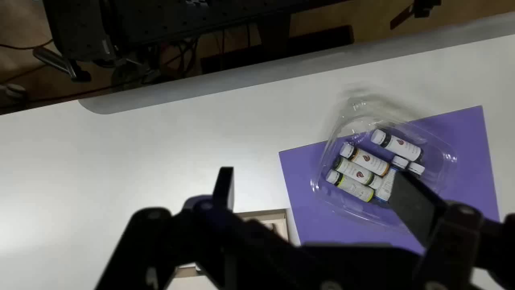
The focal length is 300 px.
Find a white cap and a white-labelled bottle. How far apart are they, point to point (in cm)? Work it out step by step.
White cap: at (378, 137), depth ≈ 46.6 cm
White-labelled bottle: at (344, 182), depth ≈ 47.7 cm
Difference across the image ≈ 8.9 cm
Depth difference = 47.7 − 46.6 = 1.1 cm
Straight-line distance = √(difference across the image² + depth difference²) = √(8.9² + 1.1²) = 9.0 cm
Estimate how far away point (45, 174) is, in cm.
53.4
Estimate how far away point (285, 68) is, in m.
0.482
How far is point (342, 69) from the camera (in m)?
0.475
